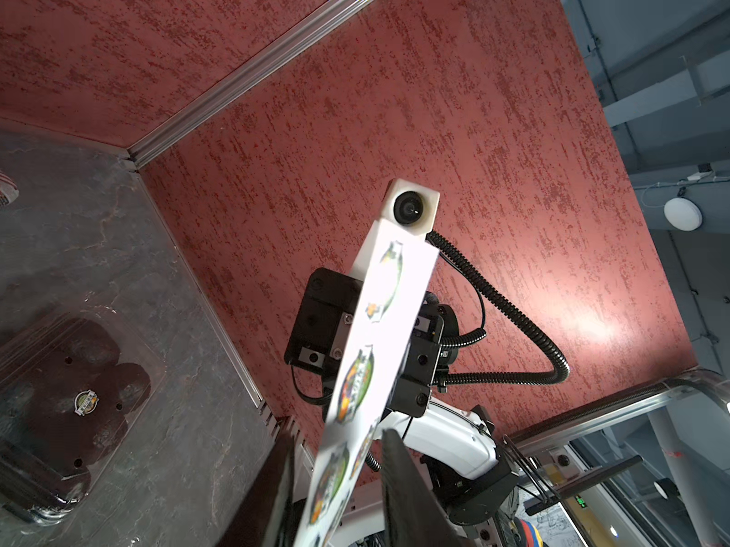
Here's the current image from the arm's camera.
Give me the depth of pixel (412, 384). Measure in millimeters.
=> Around 206 millimeters.
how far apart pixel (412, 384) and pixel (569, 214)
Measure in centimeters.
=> Around 67.9 centimeters.
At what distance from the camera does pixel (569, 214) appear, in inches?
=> Around 28.0 inches.
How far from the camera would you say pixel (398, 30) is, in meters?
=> Around 0.653 meters.
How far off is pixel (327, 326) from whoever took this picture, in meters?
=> Around 0.203 meters.
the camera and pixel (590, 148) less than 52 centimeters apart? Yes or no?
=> No.
